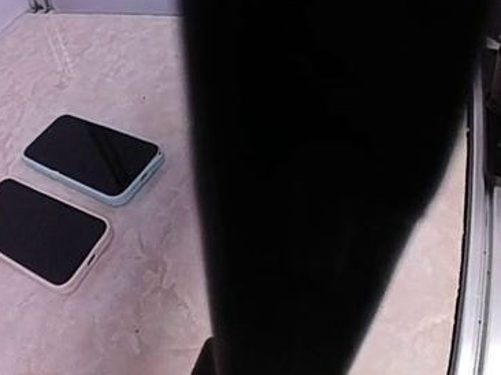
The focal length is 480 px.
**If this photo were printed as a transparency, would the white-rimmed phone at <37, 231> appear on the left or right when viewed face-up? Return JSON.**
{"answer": "left"}

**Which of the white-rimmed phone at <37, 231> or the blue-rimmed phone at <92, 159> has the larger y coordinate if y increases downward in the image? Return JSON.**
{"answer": "the white-rimmed phone"}

